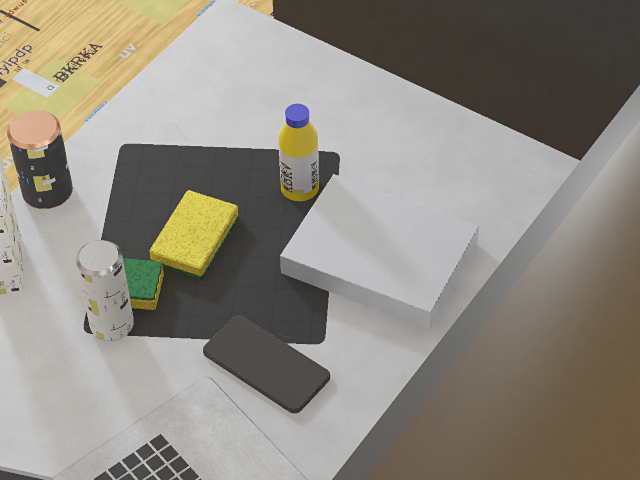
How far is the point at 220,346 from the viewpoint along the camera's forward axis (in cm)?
185.6

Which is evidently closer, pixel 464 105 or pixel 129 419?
pixel 129 419

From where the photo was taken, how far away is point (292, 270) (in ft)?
6.295

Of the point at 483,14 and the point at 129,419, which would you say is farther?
the point at 483,14

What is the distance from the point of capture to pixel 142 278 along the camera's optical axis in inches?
74.84

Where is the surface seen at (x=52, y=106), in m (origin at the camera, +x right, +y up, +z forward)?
(-0.569, 0.284, 3.316)

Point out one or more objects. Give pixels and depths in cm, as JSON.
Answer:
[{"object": "phone", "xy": [266, 364], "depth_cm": 183.8}]

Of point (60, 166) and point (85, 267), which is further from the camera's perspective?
point (60, 166)

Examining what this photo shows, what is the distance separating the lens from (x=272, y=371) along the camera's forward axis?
1.832 metres

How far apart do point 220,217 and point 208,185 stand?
82 mm

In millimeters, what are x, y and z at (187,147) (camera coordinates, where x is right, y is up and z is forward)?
(-176, 123, 2073)

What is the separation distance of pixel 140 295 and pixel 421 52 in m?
0.654

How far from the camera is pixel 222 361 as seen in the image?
1.842 m

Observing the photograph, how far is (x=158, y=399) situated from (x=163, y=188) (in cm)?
32.8

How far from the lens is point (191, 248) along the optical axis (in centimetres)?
193.1

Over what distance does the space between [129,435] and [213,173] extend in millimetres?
417

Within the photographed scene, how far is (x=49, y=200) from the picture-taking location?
199.2 centimetres

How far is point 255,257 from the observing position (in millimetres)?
1952
